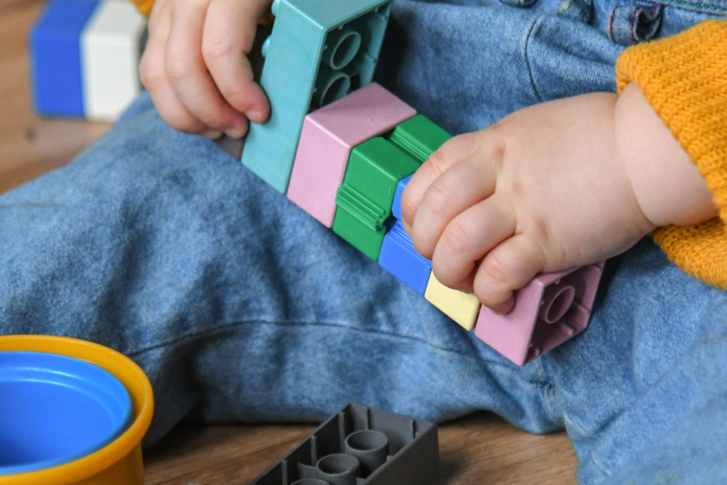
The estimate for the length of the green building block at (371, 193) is 35 mm.
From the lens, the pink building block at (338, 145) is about 422 mm away.
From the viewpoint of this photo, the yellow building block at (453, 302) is 417 mm away.
